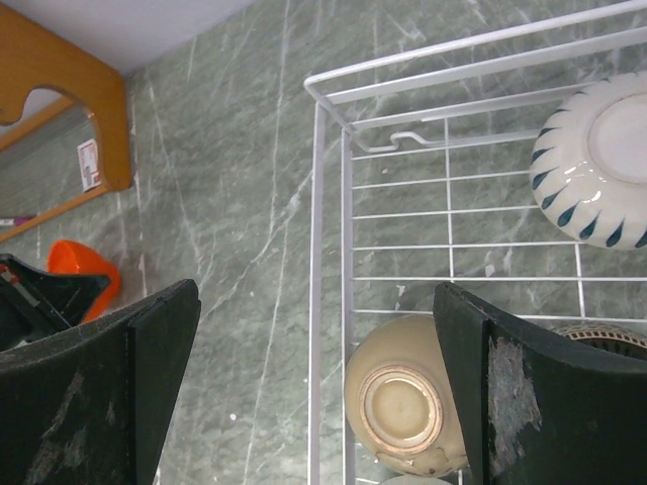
1. Depth check: is the tan bowl located at (400, 409) closer to or farther from the camera than the dish rack located at (448, 133) is? Answer closer or farther.
Closer
2. Horizontally in the image, which side of the dish rack located at (448, 133) is the gripper on?
Left
3. keeping the gripper still, which horizontal direction in the frame should the tan bowl located at (400, 409) go to line up with it?
Left
4. Relative to the dish rack located at (448, 133), is the tan bowl located at (400, 409) up or down in the image?
Down
